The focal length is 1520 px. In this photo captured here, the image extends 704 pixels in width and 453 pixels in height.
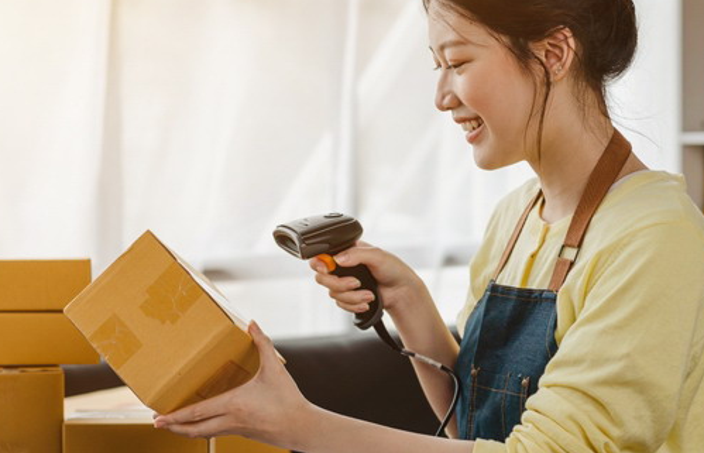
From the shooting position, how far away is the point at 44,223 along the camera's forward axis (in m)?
3.30

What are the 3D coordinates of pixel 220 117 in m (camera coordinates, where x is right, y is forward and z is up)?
(-0.32, 3.64, 0.26)

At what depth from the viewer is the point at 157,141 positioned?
3.51 meters

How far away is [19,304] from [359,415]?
1405 millimetres

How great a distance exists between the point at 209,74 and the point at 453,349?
158 cm

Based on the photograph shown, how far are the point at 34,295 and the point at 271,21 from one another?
168 centimetres

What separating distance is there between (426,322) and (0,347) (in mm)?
623

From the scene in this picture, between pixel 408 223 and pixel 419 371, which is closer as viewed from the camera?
pixel 419 371

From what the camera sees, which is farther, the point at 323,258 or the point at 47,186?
the point at 47,186

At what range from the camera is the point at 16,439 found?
218 centimetres

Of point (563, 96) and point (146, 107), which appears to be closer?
point (563, 96)

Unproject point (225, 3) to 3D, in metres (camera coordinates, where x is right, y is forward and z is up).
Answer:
(-0.30, 3.64, 0.53)

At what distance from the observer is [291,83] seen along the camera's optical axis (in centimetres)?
380

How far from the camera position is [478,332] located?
81.4 inches

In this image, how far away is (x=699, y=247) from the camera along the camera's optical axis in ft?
5.95

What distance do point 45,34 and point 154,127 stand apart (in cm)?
35

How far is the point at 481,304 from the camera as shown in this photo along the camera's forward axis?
6.87 ft

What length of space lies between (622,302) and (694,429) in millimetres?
202

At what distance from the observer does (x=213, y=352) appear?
1.74 m

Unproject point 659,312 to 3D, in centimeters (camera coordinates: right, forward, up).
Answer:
(35, 175, -10)

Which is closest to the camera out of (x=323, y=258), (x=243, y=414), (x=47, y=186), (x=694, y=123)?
(x=243, y=414)

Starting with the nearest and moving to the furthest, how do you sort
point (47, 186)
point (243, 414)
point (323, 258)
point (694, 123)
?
point (243, 414) < point (323, 258) < point (47, 186) < point (694, 123)

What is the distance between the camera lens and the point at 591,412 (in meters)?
1.71
